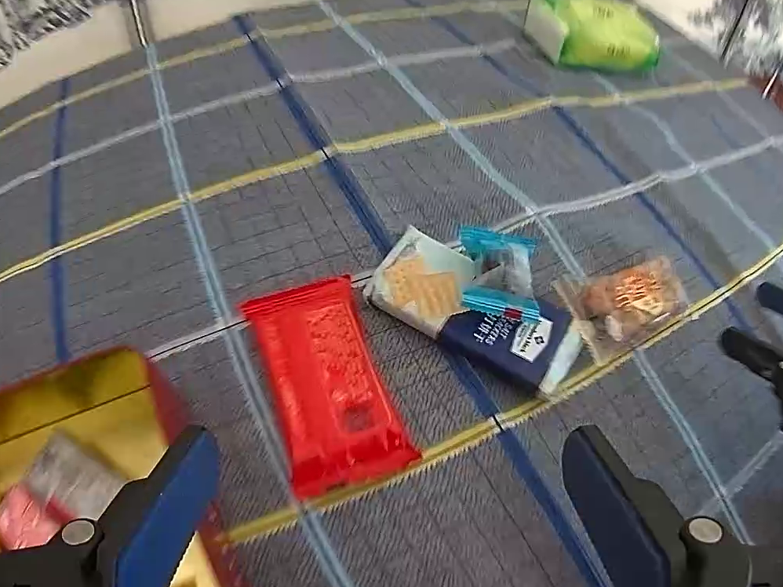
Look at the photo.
In a depth map from this camera where larger values mean farther, would the green packet at column 580, row 30 have a smaller value than the red snack packet at column 344, row 431?
[1] yes
[2] no
-> 2
A lid slides in horizontally and hides the green packet at column 580, row 30 only after hiding the red snack packet at column 344, row 431. From which side of the image does it enter: right or left?
[1] right
[2] left
-> 2
Imagine looking back at the camera from the far side of the scene. Would the green packet at column 580, row 30 be on your left or right compared to the red snack packet at column 344, row 431?
[1] right
[2] left
-> 2
